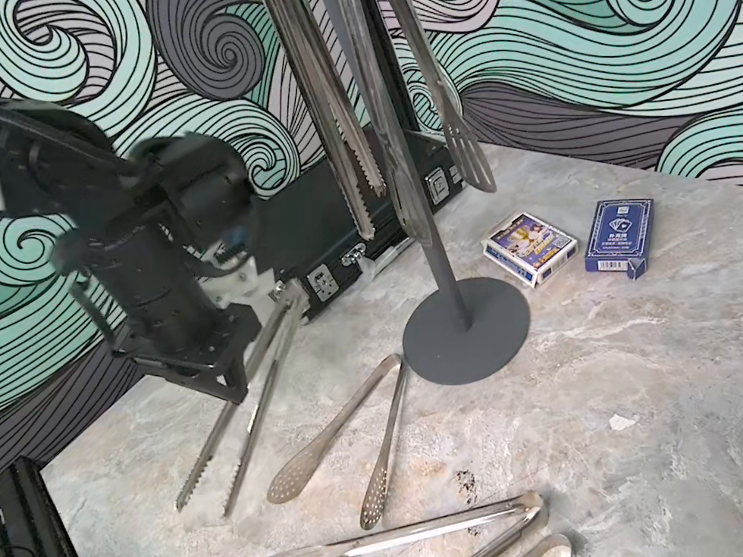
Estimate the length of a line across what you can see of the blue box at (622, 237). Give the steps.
Actual size ~ 6.0 cm
Opposite edges: (591, 235), (649, 239)
Apparent size = sqrt((649 - 591)**2 + (239 - 235)**2) = 58 px
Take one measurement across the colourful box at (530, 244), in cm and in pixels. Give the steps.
Actual size ~ 7.3 cm
Opposite edges: (511, 273), (546, 222)
Apparent size = sqrt((546 - 511)**2 + (273 - 222)**2) = 62 px
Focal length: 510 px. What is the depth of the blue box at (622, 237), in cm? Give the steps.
Distance = focal length * actual size / apparent size = 510 * 6.0 / 58 = 52.8 cm
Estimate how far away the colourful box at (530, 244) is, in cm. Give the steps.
Distance = focal length * actual size / apparent size = 510 * 7.3 / 62 = 60.0 cm
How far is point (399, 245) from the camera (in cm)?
69.1
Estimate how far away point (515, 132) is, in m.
0.771
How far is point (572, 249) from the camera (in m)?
0.584
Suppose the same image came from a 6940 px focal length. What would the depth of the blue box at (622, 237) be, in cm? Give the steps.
Distance = focal length * actual size / apparent size = 6940 * 6.0 / 58 = 717.9 cm
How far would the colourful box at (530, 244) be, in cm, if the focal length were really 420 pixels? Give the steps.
Distance = focal length * actual size / apparent size = 420 * 7.3 / 62 = 49.5 cm
